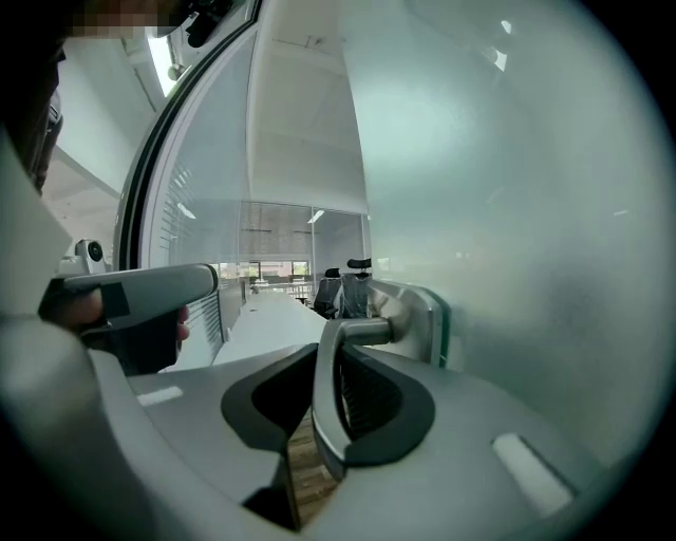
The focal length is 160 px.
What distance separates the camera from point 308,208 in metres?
3.22

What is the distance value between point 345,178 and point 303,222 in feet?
4.85

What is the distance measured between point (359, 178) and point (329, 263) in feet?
7.30

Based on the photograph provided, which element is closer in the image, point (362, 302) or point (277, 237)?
point (362, 302)

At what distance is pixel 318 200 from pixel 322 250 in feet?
3.55

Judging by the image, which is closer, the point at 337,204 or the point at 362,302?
the point at 362,302

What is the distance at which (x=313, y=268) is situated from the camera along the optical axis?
10.682 feet

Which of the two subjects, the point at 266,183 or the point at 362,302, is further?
the point at 266,183

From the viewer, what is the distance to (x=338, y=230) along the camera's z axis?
3.46 metres

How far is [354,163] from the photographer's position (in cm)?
350.3

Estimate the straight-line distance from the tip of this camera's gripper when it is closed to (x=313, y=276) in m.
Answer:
3.20

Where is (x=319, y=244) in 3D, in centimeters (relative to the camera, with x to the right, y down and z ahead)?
(-37.9, -45.2, 328.5)

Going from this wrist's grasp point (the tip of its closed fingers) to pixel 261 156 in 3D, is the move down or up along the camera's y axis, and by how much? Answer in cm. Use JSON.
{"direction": "up", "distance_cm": 226.4}

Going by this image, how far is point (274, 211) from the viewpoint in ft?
9.76

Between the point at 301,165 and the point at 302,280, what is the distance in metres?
2.45

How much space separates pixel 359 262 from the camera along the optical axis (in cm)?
201.7

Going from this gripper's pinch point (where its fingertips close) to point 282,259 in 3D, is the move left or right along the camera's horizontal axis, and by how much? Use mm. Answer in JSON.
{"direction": "left", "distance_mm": 1086}

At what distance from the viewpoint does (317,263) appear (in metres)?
3.26

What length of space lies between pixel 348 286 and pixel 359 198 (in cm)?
250.5

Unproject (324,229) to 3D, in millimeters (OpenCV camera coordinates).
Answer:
(-275, -776, 3336)

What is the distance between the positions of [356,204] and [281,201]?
1.68m

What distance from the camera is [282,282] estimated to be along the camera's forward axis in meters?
3.07

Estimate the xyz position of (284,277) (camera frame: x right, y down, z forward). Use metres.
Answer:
(-1.057, 0.221, 3.084)

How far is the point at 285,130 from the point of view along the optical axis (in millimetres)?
2460

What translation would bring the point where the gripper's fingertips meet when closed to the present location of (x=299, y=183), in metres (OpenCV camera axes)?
(-0.785, -1.772, 2.939)
